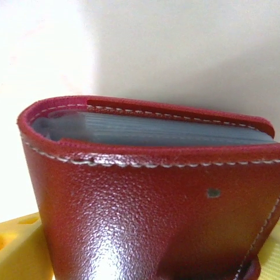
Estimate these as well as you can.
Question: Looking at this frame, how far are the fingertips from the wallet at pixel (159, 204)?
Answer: The fingertips are 1.8in from the wallet at pixel (159, 204).

